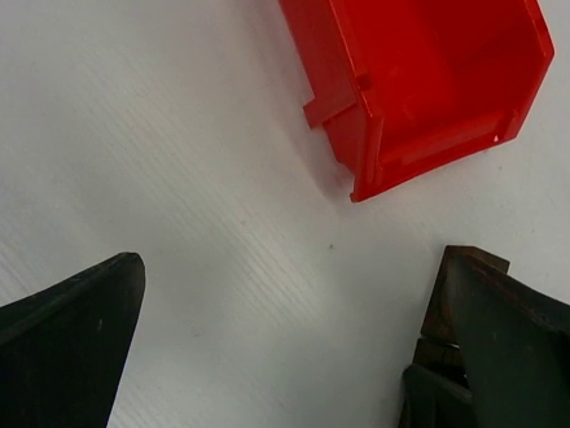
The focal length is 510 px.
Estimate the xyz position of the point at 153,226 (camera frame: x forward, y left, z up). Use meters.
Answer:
(0.276, 0.070, -0.006)

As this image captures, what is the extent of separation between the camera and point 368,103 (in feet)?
0.765

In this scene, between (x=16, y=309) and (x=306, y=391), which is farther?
(x=306, y=391)

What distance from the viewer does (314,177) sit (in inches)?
11.92

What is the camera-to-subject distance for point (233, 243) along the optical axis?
0.287 metres

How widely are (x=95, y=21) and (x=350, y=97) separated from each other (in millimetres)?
145

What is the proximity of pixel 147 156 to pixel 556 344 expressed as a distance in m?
0.236

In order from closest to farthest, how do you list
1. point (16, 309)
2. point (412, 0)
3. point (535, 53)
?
point (16, 309) → point (535, 53) → point (412, 0)

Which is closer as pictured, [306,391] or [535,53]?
[535,53]

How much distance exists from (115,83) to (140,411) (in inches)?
6.83

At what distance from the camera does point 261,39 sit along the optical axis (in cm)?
29.8

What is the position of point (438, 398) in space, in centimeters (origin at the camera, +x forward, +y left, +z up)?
(27.2, -8.4, -10.1)

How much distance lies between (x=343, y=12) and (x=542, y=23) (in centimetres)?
11.5

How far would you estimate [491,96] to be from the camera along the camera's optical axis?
0.300 m

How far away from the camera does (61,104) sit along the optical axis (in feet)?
0.874

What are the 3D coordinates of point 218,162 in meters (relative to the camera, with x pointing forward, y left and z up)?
(0.287, 0.037, 0.029)

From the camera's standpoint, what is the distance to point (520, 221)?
0.343 meters

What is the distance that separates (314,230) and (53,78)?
162mm

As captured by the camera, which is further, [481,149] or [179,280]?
[481,149]

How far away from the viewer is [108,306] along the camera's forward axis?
13.0 cm

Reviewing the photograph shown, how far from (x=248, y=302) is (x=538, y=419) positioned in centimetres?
21.2

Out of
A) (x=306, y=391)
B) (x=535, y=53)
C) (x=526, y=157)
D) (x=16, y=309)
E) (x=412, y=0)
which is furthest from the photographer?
(x=526, y=157)

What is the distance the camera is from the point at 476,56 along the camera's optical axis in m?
0.301
